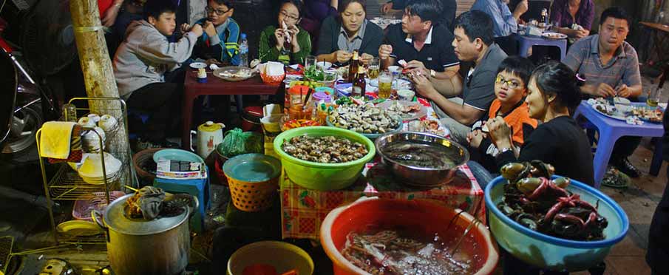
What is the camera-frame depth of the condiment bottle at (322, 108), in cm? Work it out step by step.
Opposite edges: (322, 91), (322, 124)
True size across the view ≈ 23.4 cm
Size in pixels = 124 - 91 = 33 px
Focal length ≈ 470 px
Depth = focal length * true size / size in pixels = 470 * 23.4 / 33 = 333.3 cm
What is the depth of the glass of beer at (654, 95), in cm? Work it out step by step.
Opposite edges: (657, 84), (651, 106)
True size across the view ≈ 21.3 cm
Size in pixels = sqrt((657 - 651)^2 + (106 - 84)^2) = 23 px
Depth = focal length * true size / size in pixels = 470 * 21.3 / 23 = 435.3 cm
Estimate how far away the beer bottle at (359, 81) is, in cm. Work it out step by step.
Opposite edges: (361, 66), (358, 96)
True size across the view ≈ 25.2 cm
Size in pixels = sqrt((361 - 358)^2 + (96 - 66)^2) = 30 px
Depth = focal length * true size / size in pixels = 470 * 25.2 / 30 = 394.8 cm
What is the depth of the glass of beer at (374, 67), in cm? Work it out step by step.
Opposite edges: (377, 57), (371, 79)
True size across the view ≈ 21.2 cm
Size in pixels = sqrt((377 - 371)^2 + (79 - 57)^2) = 23 px
Depth = focal length * true size / size in pixels = 470 * 21.2 / 23 = 433.2 cm
